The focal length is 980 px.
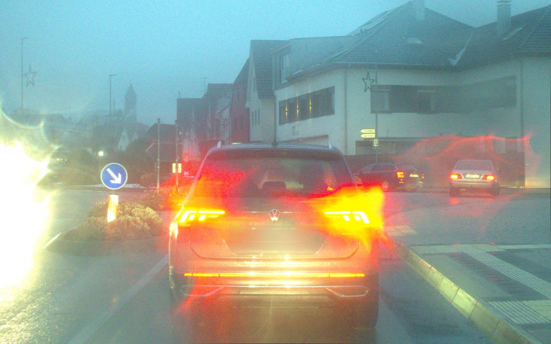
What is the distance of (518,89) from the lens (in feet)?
184

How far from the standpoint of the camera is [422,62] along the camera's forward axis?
6000 centimetres

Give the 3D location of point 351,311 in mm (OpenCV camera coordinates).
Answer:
(615, 1118, 7748)

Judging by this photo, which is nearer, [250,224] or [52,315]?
[250,224]

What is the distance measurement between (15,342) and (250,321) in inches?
79.9

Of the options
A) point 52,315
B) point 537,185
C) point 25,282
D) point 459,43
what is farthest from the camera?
point 459,43

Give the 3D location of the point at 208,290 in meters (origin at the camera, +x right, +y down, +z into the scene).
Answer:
(-0.51, 0.95, 7.70)

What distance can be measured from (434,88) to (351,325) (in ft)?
178

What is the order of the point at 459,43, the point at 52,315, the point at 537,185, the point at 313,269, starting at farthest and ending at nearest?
the point at 459,43 > the point at 537,185 > the point at 52,315 > the point at 313,269

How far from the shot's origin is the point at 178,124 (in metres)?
24.7

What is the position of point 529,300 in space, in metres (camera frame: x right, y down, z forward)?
(2.40, 1.23, 9.25)

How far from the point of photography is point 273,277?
764 cm

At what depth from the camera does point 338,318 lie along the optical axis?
25.3 feet

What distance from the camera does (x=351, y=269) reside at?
25.3 feet

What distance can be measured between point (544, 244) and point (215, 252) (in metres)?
8.01

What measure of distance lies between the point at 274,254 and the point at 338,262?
51cm

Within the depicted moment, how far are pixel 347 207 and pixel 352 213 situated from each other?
67 millimetres

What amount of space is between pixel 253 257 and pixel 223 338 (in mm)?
670

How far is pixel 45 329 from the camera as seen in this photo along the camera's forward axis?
8.67 metres

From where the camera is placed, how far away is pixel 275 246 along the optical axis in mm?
7725

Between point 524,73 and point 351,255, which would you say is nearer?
point 351,255

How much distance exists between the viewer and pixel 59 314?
30.9ft

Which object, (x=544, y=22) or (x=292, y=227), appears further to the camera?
(x=544, y=22)
